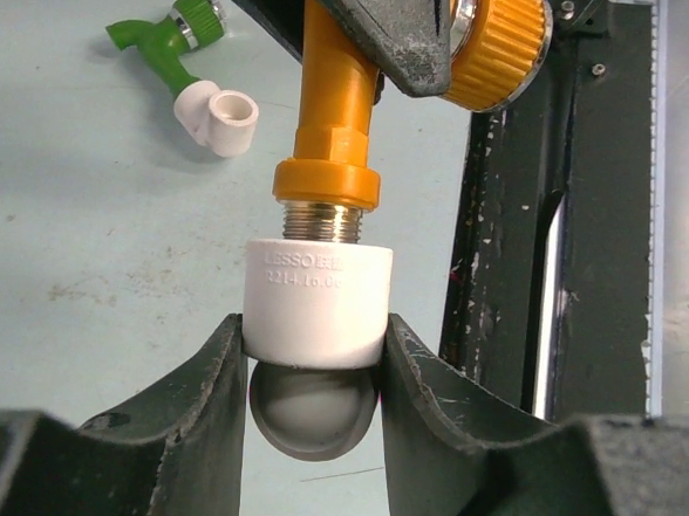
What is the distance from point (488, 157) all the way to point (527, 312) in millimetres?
117

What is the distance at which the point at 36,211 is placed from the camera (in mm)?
361

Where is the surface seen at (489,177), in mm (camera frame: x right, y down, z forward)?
(105, -59, 370)

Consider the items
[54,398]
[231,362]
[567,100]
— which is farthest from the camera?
[567,100]

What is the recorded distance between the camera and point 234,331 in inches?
4.91

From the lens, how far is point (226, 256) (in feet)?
1.156

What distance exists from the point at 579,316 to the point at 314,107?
0.923 ft

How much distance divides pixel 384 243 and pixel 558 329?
0.128m

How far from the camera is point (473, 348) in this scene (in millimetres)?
335

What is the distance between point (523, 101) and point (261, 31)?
0.214 m

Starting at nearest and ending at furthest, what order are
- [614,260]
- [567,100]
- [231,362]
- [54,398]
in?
[231,362] → [54,398] → [614,260] → [567,100]

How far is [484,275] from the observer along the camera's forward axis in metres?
0.349

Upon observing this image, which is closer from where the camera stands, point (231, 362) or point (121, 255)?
point (231, 362)

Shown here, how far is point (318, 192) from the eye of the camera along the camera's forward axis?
0.119 meters

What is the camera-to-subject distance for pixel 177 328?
13.30 inches

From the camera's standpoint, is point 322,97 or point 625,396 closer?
point 322,97

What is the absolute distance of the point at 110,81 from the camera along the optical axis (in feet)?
1.288

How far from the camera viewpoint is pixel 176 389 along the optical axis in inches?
3.46

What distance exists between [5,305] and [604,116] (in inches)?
17.90

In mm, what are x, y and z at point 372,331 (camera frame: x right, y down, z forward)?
(6, 17, 119)

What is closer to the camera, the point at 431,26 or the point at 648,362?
the point at 431,26

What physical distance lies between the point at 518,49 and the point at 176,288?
0.906ft

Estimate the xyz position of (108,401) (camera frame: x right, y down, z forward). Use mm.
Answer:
(-155, 95, 323)
